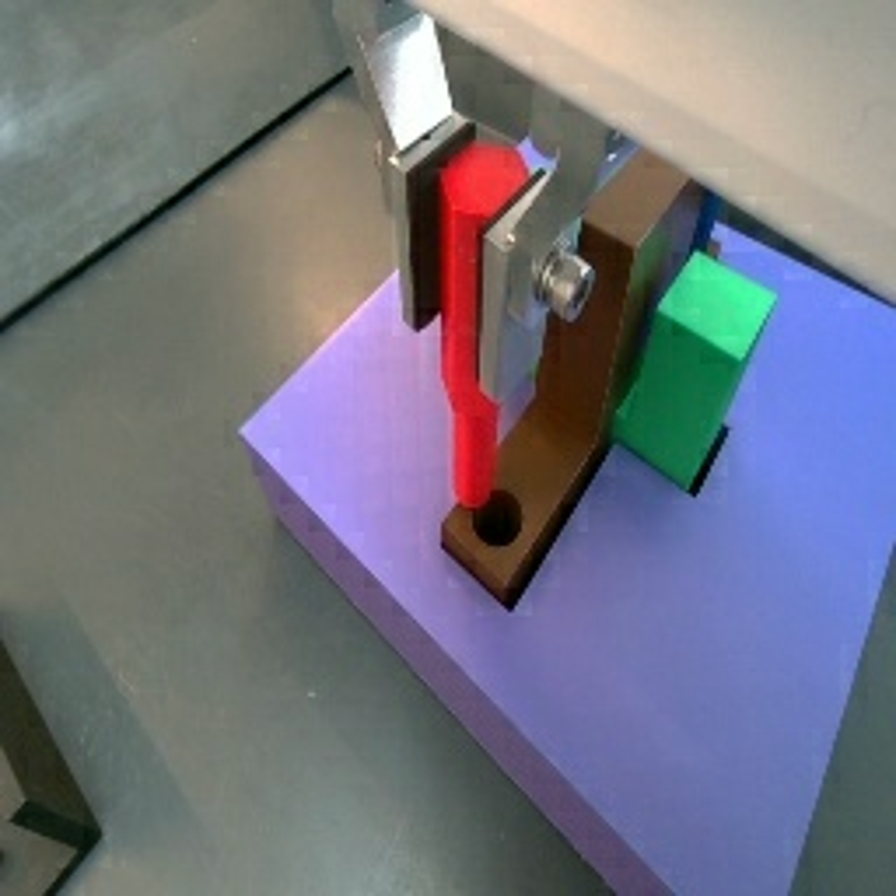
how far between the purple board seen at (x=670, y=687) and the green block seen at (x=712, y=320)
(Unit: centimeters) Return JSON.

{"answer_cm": 9.3}

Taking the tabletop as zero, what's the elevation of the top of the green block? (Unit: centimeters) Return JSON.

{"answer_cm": 10.9}

